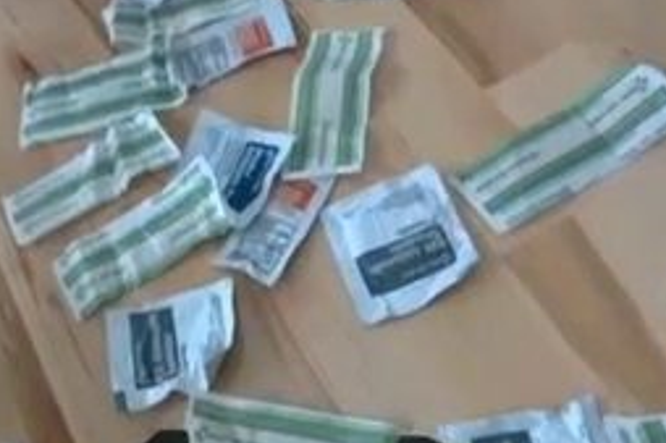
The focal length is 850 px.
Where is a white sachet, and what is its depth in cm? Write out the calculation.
Position in the image: (169, 334)
Edge pixels: (107, 365), (234, 330)
Span in the image = √((234 − 107)² + (365 − 330)²) = 132 px
Real span ≈ 5.4 cm
Depth = focal length × real span / span in the image = 850 × 5.4 / 132 = 34.8 cm
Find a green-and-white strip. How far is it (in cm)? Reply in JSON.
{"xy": [607, 129], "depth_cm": 33.3}
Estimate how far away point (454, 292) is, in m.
0.324
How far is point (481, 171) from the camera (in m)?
0.339
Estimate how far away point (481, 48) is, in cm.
36.5
